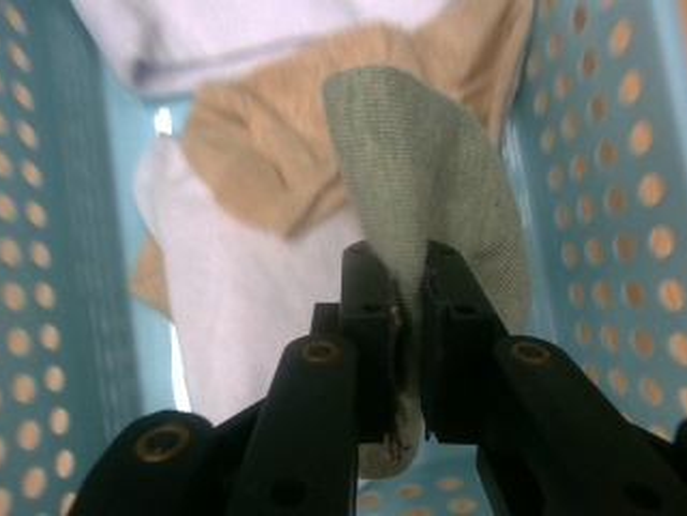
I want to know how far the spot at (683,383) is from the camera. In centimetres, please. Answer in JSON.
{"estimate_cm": 12.8}
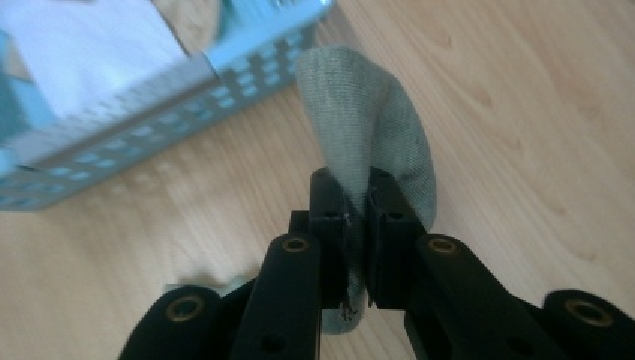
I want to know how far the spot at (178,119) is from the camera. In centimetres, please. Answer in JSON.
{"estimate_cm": 17.4}
